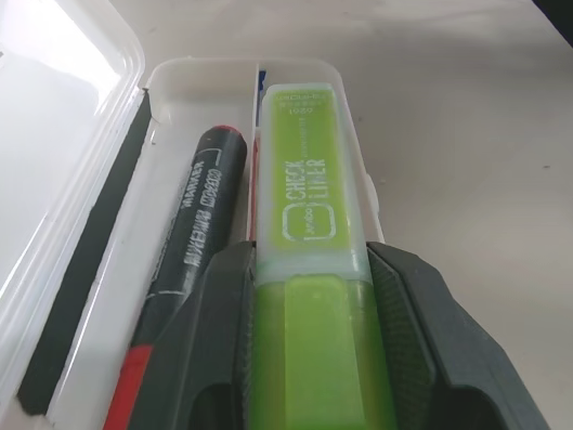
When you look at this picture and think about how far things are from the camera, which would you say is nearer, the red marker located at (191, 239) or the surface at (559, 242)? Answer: The red marker located at (191, 239) is closest.
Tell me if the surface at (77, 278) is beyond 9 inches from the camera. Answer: Nope
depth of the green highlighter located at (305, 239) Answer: 3.6 inches from the camera.
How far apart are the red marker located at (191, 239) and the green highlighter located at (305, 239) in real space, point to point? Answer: About 1.7 inches, straight-line.
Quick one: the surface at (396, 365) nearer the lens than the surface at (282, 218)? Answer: Yep
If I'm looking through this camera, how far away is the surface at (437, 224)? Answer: 5.8 inches from the camera.
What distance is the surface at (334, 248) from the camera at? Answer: I'd say 3.5 inches.
